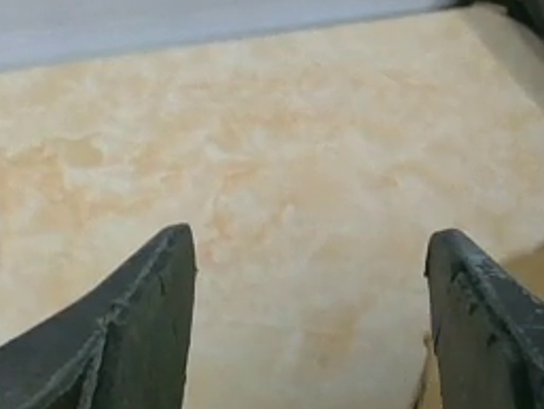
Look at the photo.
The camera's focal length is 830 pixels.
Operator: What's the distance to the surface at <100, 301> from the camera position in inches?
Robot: 4.4 in
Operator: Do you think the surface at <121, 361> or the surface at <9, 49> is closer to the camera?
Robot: the surface at <121, 361>
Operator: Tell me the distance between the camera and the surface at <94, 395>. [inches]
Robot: 3.4 in
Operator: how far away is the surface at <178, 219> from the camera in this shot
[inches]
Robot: 20.4 in
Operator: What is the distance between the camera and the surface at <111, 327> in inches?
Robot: 4.0 in
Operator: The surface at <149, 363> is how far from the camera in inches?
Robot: 4.4 in
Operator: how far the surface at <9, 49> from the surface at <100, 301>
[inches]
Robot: 19.8 in
